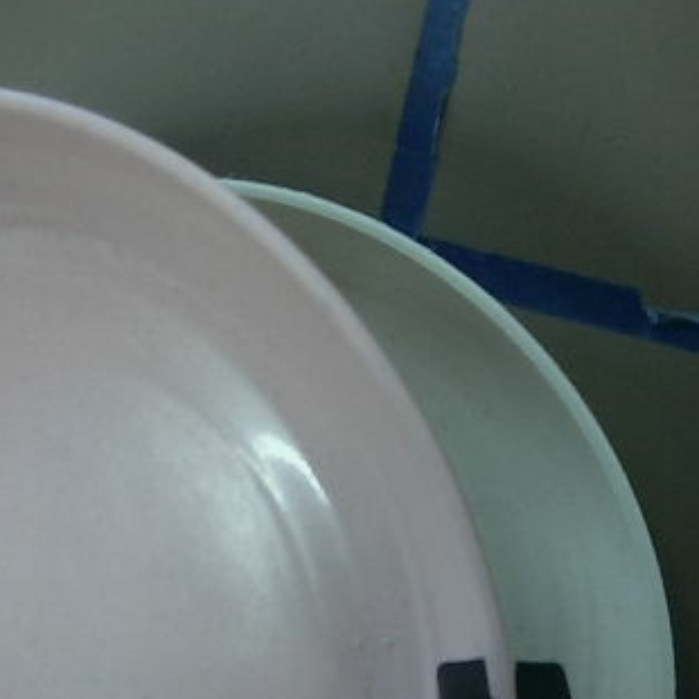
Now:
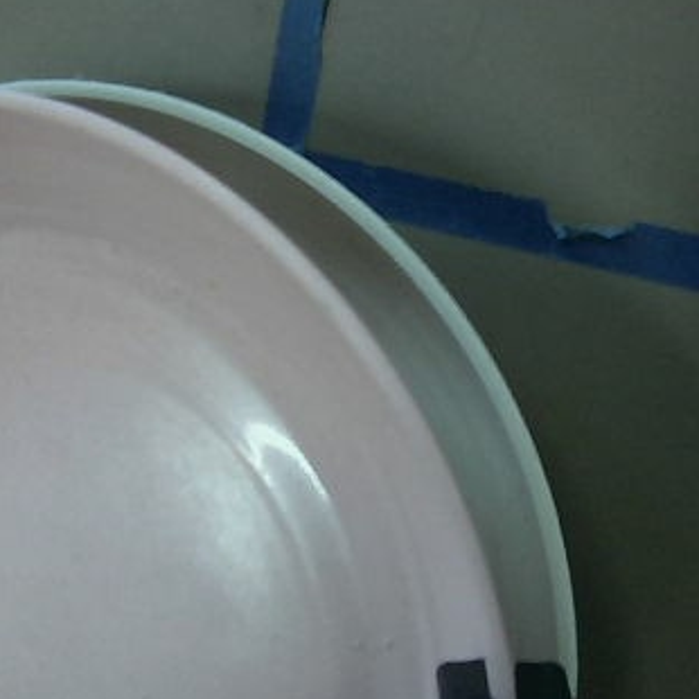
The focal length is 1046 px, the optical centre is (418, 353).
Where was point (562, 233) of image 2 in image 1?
[655, 318]
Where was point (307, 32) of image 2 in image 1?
[425, 131]
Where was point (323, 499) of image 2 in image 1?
moved
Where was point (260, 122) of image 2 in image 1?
[377, 211]
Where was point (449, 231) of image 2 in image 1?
[552, 312]
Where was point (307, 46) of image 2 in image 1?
[425, 143]
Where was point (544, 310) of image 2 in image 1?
[637, 385]
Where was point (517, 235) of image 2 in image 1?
[614, 318]
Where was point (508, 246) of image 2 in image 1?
[606, 328]
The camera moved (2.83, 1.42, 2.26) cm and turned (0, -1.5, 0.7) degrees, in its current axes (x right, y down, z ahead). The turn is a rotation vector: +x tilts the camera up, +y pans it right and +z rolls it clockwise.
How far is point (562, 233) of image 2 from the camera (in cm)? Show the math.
In image 1: (655, 318)
Lens distortion: small
Corrected for the turn = (655, 318) rotated by (0, 1.5, -0.7) degrees = (684, 315)
Parallax in x = 684 - 562 = 122 px
Pixels from centre = 684 - 418 = 266 px
Depth = (focal length * move right - pixels from centre * move ahead) / parallax = (1046 * 2.83 - 266 * 2.26) / 122 = (2960.18 - 601.16) / 122 = 2359.02 / 122 = 19.3 cm
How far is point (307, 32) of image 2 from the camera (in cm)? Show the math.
In image 1: (425, 131)
Lens distortion: small
Corrected for the turn = (425, 131) rotated by (0, 1.5, -0.7) degrees = (450, 131)
Parallax in x = 450 - 307 = 143 px
Pixels from centre = 450 - 418 = 32 px
Depth = (focal length * move right - pixels from centre * move ahead) / parallax = (1046 * 2.83 - 32 * 2.26) / 143 = (2960.18 - 72.32) / 143 = 2887.86 / 143 = 20.2 cm
